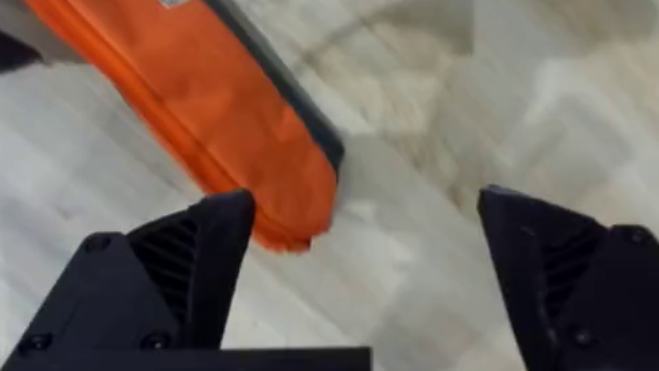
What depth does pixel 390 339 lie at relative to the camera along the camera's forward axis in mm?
393

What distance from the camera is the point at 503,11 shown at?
305mm

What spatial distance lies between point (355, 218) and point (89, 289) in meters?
0.24

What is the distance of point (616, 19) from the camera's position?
29.8 cm

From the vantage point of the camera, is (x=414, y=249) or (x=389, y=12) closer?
(x=389, y=12)

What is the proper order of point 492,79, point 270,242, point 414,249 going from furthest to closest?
point 414,249 > point 492,79 > point 270,242

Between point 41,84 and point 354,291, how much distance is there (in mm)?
272

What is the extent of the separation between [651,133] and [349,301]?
24.8cm

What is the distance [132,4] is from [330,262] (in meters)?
0.22

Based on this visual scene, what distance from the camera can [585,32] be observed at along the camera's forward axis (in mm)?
303

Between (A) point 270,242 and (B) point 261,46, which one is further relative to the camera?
(B) point 261,46

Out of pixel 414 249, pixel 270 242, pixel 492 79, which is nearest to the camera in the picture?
pixel 270 242

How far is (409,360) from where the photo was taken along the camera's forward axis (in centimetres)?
39.7

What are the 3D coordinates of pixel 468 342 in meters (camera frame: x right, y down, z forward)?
(0.110, 0.124, 0.386)

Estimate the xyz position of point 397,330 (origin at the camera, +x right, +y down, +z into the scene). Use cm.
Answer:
(5.4, 11.4, 39.0)

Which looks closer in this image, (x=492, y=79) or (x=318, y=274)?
(x=492, y=79)

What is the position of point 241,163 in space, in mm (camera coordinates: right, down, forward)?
(-47, -12, 270)

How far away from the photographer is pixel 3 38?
286mm

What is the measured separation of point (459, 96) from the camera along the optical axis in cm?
32.6

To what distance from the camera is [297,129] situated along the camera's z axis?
1.002 ft

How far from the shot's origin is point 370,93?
0.33m

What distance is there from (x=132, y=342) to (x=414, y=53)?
0.26m

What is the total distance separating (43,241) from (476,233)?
334 mm
